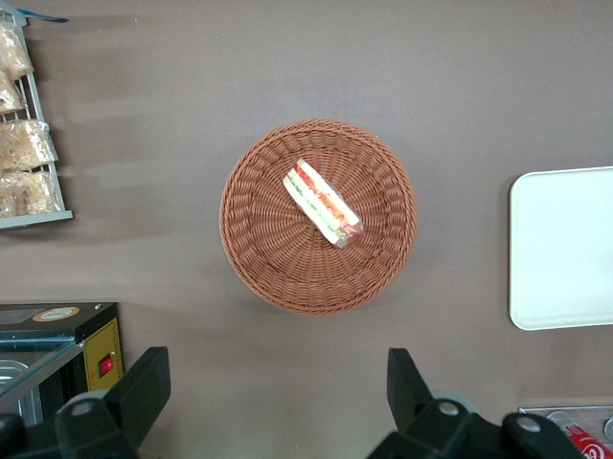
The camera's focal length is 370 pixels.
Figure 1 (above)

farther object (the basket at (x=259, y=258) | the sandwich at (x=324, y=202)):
the basket
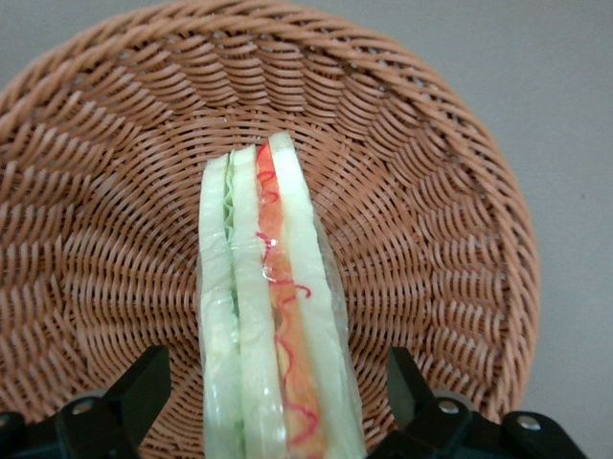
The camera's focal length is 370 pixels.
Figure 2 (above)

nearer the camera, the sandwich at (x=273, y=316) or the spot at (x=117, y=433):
the spot at (x=117, y=433)
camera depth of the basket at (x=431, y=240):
21.5 cm
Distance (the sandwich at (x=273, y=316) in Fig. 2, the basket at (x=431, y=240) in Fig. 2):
12.2 cm
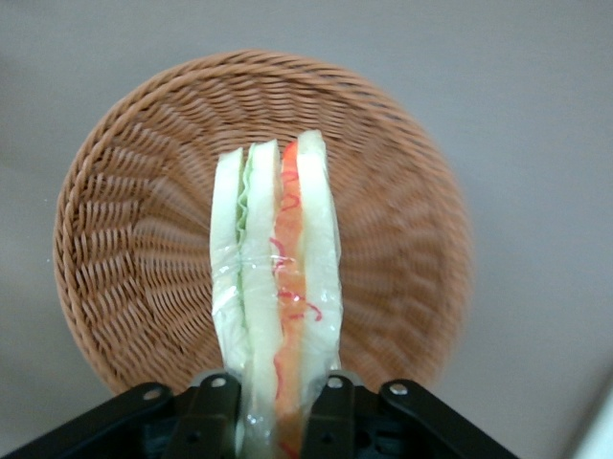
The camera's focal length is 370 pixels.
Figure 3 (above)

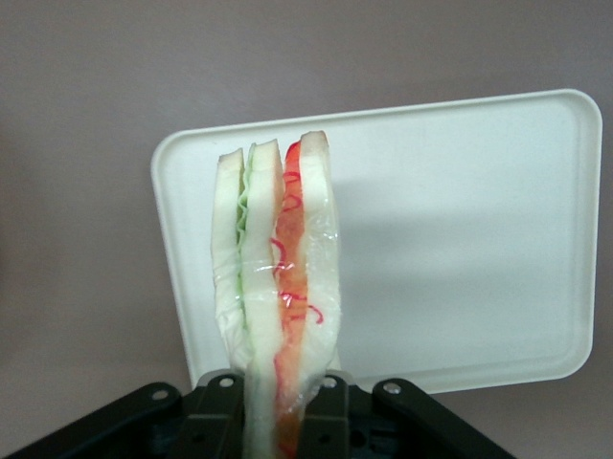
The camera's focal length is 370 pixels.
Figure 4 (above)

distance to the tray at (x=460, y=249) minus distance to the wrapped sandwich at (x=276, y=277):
20.4 cm
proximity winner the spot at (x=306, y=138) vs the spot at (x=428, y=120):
the spot at (x=306, y=138)
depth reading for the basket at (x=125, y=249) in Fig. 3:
30.3 cm
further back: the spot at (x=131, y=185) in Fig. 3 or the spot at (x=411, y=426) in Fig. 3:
the spot at (x=131, y=185) in Fig. 3
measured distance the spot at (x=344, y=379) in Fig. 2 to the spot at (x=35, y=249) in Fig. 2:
18.3 cm
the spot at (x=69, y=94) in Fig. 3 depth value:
30.0 cm
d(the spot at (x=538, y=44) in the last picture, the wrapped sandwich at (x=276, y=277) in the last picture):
31.8 cm
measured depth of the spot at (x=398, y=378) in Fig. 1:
12.6 cm
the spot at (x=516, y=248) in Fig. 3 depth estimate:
30.2 cm
